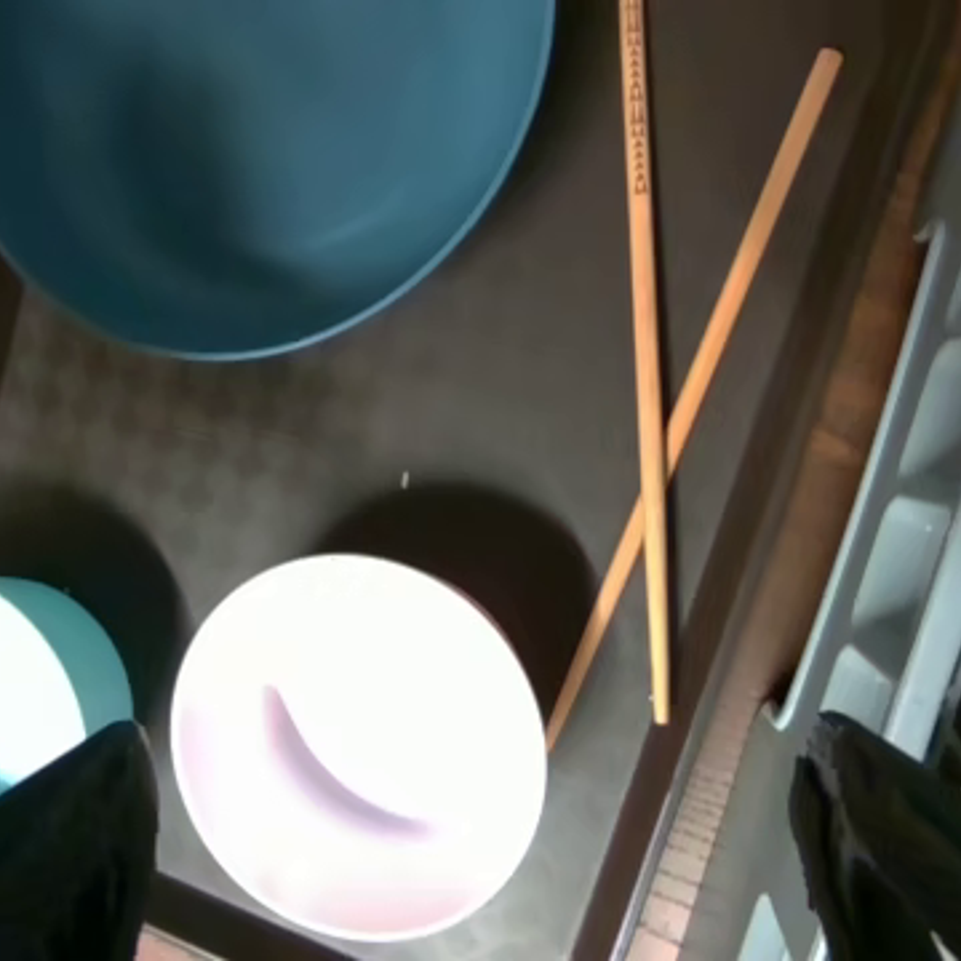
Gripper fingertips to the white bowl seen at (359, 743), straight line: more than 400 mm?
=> No.
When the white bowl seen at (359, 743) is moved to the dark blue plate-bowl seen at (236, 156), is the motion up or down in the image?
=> Up.
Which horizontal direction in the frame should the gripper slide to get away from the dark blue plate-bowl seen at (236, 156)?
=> Right.
